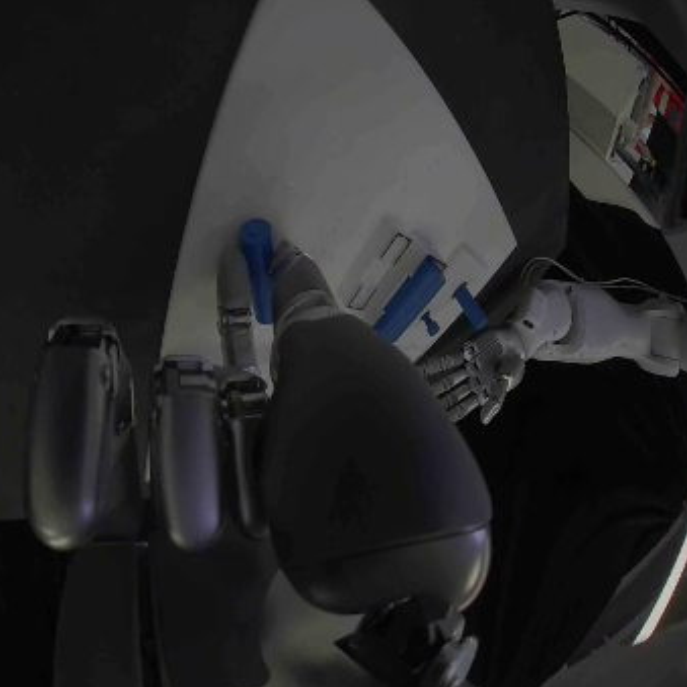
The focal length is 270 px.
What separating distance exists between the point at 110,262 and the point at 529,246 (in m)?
0.532

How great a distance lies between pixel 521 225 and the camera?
0.318m

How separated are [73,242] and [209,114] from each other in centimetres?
7.1

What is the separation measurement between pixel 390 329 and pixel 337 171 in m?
0.113

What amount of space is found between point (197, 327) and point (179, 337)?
0.040 feet

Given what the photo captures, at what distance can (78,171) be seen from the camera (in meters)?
0.059

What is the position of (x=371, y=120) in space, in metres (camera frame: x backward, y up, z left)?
(-0.115, 0.085, -0.017)

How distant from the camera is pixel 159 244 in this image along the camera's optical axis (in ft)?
0.322

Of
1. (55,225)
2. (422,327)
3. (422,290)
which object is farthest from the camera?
(422,327)

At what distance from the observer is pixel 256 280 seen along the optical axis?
128mm

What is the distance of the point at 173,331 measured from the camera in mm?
131

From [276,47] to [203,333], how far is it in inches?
4.87

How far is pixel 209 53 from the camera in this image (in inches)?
2.51

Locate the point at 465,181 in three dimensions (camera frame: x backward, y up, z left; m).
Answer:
(-0.188, 0.097, -0.096)

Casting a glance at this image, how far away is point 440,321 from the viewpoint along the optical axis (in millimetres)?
354

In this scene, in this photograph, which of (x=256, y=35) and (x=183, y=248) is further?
(x=183, y=248)

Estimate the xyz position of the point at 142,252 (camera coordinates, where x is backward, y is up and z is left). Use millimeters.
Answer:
(-96, 33, 87)

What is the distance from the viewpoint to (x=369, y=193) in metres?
0.146

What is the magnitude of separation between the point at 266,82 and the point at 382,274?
12.7 centimetres

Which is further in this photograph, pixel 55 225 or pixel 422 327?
pixel 422 327

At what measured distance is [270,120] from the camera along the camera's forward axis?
0.090 metres

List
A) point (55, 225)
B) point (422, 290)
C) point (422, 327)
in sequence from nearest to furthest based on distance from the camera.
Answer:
point (55, 225)
point (422, 290)
point (422, 327)

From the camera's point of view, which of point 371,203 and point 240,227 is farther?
point 371,203
